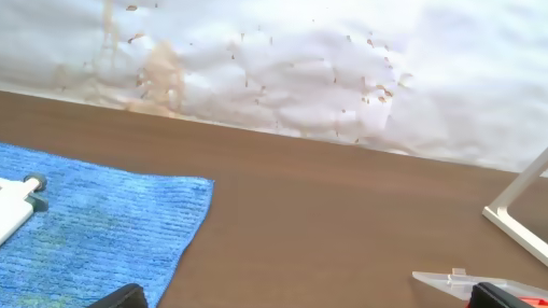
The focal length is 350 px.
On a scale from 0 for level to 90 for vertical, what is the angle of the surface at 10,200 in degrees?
6 degrees
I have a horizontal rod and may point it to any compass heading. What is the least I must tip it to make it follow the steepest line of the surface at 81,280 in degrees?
1 degree
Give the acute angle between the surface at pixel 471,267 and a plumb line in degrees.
90 degrees
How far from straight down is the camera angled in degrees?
63 degrees
